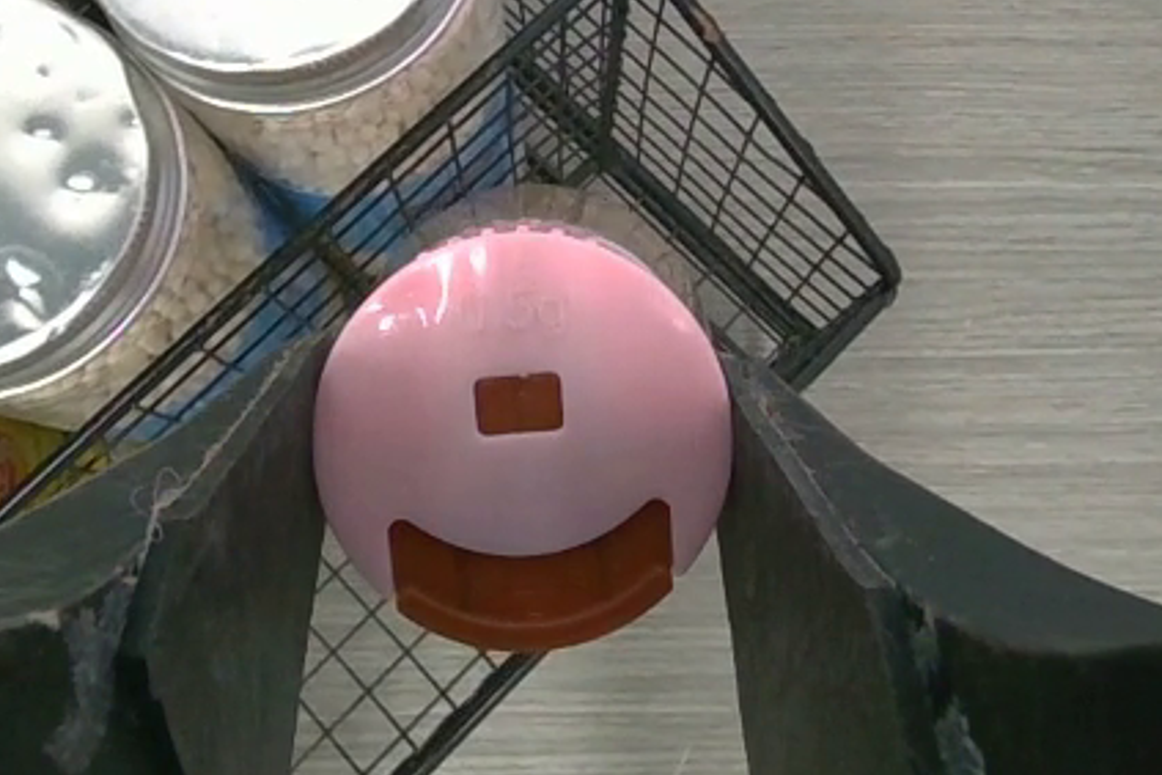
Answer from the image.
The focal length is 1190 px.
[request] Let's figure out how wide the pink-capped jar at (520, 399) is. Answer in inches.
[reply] 1.9 in.
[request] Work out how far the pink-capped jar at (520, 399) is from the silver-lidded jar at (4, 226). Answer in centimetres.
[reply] 7.6 cm.
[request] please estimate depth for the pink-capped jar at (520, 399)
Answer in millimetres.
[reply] 132 mm.
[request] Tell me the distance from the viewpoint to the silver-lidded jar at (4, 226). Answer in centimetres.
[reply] 15.7 cm.
